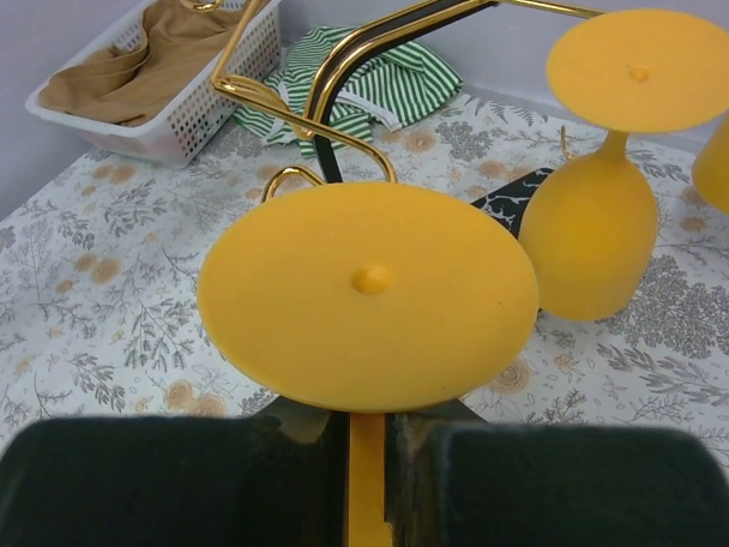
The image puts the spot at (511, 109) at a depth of 608 millimetres.
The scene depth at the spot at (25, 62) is 688 millimetres.
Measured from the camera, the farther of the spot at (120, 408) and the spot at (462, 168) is the spot at (462, 168).
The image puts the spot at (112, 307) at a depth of 559 millimetres.
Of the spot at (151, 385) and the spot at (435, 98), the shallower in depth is the spot at (151, 385).
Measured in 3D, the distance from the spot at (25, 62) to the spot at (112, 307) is 418 millimetres.
